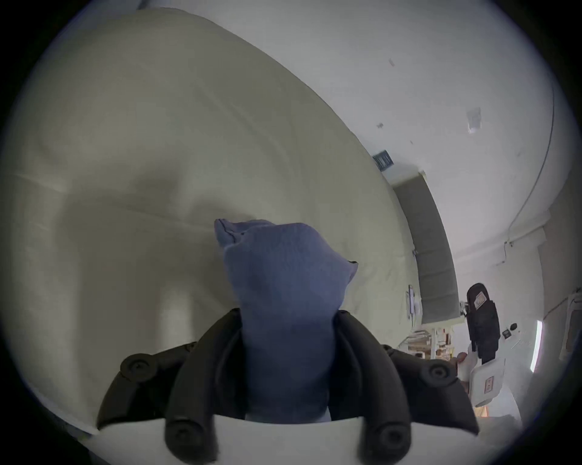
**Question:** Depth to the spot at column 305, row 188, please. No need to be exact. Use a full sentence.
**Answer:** The camera is separated from the spot at column 305, row 188 by 0.29 metres.

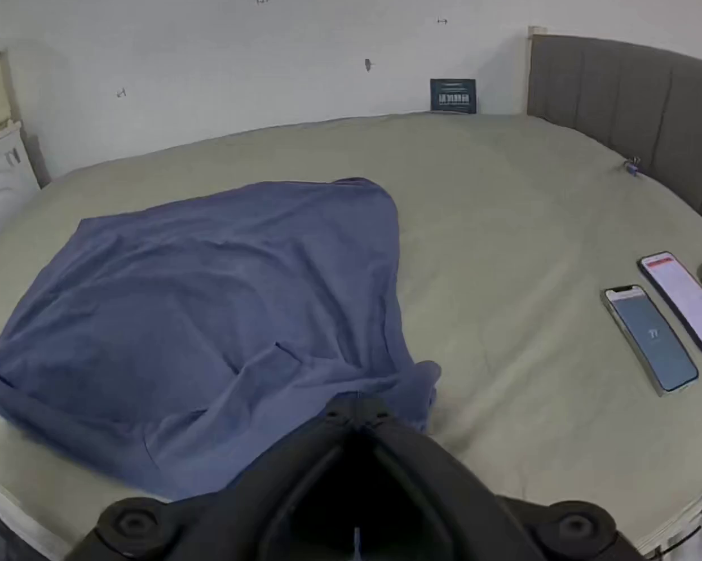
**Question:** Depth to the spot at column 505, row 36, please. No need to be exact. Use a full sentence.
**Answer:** The camera is separated from the spot at column 505, row 36 by 0.84 metres.

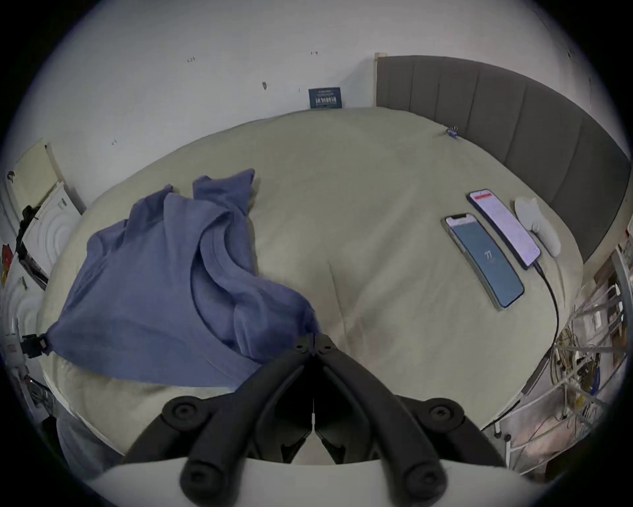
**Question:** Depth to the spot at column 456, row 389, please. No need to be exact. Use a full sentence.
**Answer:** The camera is separated from the spot at column 456, row 389 by 0.11 metres.

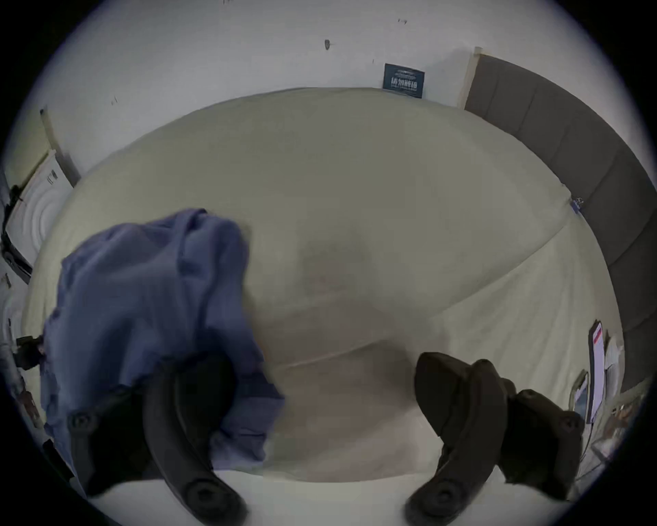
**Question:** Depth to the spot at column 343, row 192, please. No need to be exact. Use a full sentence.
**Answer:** The camera is separated from the spot at column 343, row 192 by 0.16 metres.

